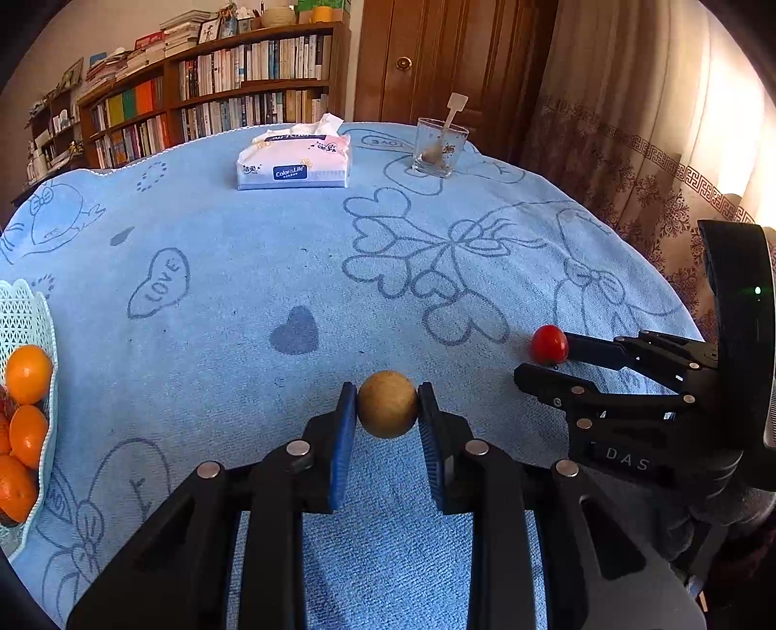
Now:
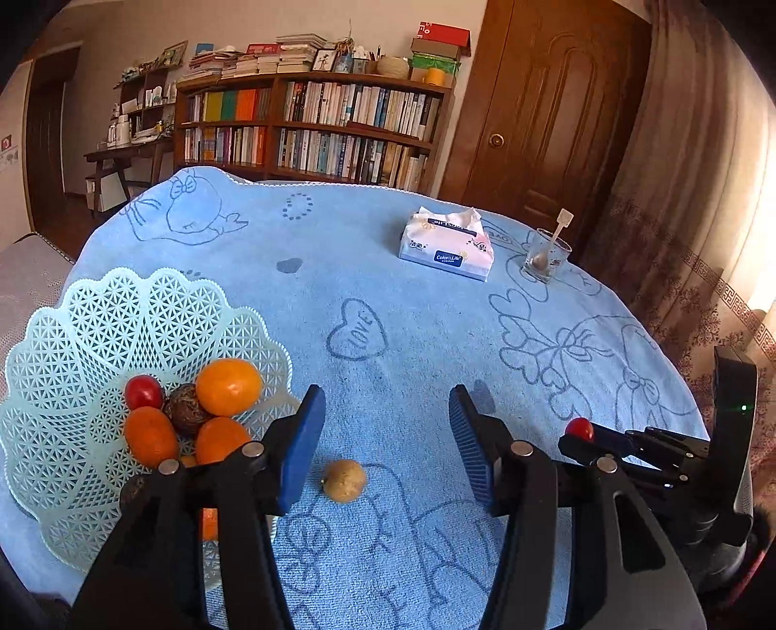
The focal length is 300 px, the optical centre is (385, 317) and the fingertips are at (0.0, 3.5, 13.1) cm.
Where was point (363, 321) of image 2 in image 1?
[170, 269]
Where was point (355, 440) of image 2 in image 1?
[127, 411]
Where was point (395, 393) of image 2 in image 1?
[177, 345]
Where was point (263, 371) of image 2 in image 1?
[48, 351]
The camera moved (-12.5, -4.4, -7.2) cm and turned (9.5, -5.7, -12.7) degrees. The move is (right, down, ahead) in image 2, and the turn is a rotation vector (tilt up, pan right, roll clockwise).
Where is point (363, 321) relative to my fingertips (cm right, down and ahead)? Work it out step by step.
Same point in image 1: (170, 269)
Lens distortion: too large to triangulate
Depth by eye ≈ 29.1 cm
Right of the camera = (x − centre x) × depth / focal length = (363 − 385) × 29.1 / 300 = -2.1 cm
Down from the camera = (y − centre y) × depth / focal length = (321 − 317) × 29.1 / 300 = 0.4 cm
Offset = (right, down, depth) − fingertips = (-2.1, 0.4, 29.1) − (0.0, 3.5, 13.1) = (-2.1, -3.1, 16.0) cm
Between the fingers? no
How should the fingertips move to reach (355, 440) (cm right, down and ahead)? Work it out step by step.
Same point in image 1: (127, 411)
Lens distortion: too large to triangulate
Depth by eye ≈ 19.5 cm
Right of the camera ≈ -2.0 cm
Down from the camera ≈ 8.5 cm
Offset = (right, down, depth) − fingertips = (-2.0, 8.5, 19.5) − (0.0, 3.5, 13.1) = (-2.0, 5.0, 6.4) cm
Between the fingers? no
